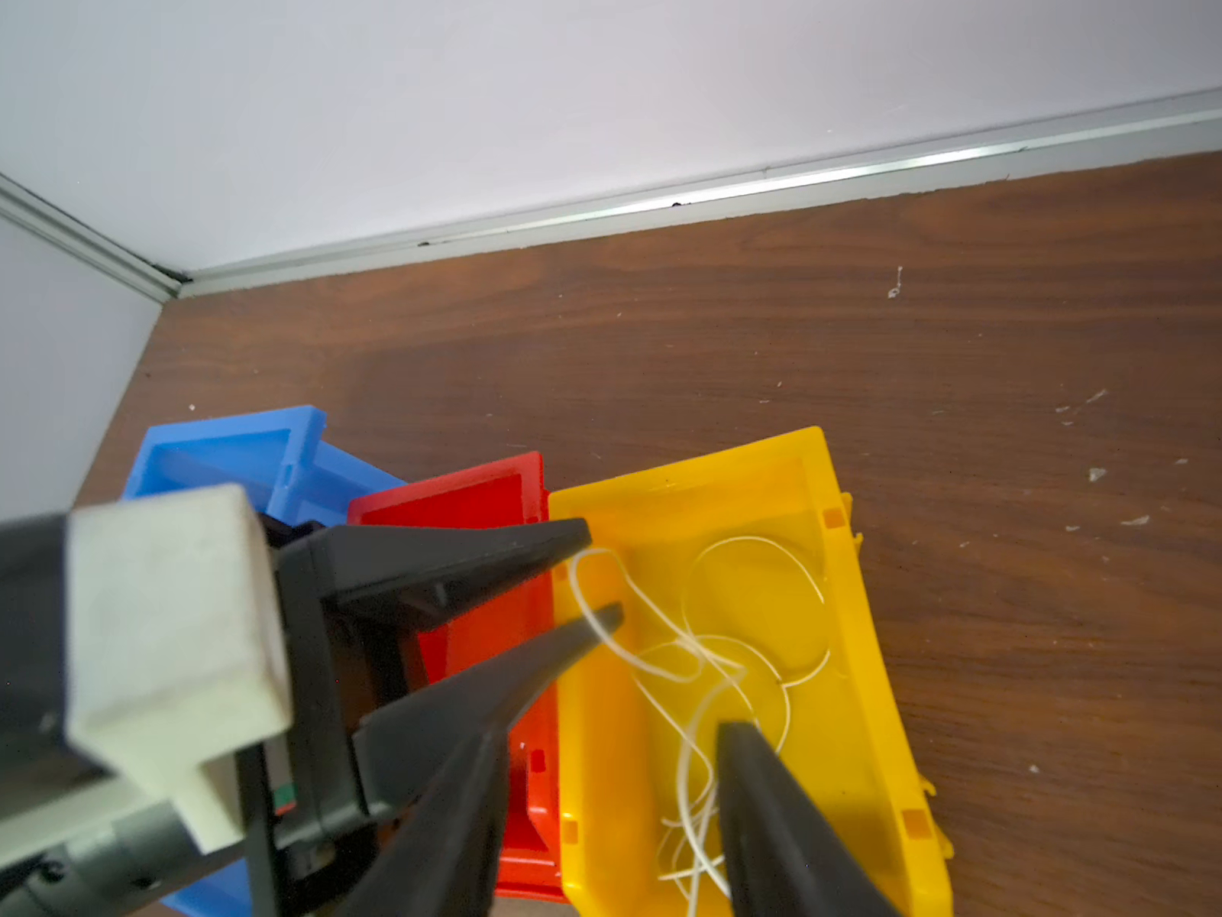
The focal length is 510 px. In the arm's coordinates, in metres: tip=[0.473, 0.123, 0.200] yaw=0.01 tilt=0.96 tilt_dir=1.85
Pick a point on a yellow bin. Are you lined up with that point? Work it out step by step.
Yellow bin: at (762, 488)
Going straight down, the gripper lands at: (725, 737)
Offset right in the picture ≈ 0.034 m
Offset up in the picture ≈ 0.092 m
Picture right, in the arm's axes = (cos(yaw), sin(yaw)) = (cos(0.01), sin(0.01)) = (1.000, 0.010)
Picture up, in the arm's axes = (-sin(yaw), cos(yaw)) = (-0.010, 1.000)
Move = offset right * picture right + offset up * picture up = 0.034 * (1.000, 0.010) + 0.092 * (-0.010, 1.000) = (0.033, 0.092) m
Target = tip + move = (0.473, 0.123) + (0.033, 0.092) = (0.506, 0.215) m
Distance to move = sqrt(0.033^2 + 0.092^2) = 0.098 m
Lined up (within 0.02 m)? 0.098 >= 0.02, so no
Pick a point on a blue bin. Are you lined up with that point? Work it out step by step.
Blue bin: at (299, 460)
Going straight down, the gripper lands at: (725, 737)
Offset right in the picture ≈ -0.189 m
Offset up in the picture ≈ 0.119 m
Picture right, in the arm's axes = (cos(yaw), sin(yaw)) = (cos(0.01), sin(0.01)) = (1.000, 0.010)
Picture up, in the arm's axes = (-sin(yaw), cos(yaw)) = (-0.010, 1.000)
Move = offset right * picture right + offset up * picture up = -0.189 * (1.000, 0.010) + 0.119 * (-0.010, 1.000) = (-0.190, 0.117) m
Target = tip + move = (0.473, 0.123) + (-0.190, 0.117) = (0.283, 0.240) m
Distance to move = sqrt((-0.190)^2 + 0.117^2) = 0.223 m
Lined up (within 0.02 m)? 0.223 >= 0.02, so no
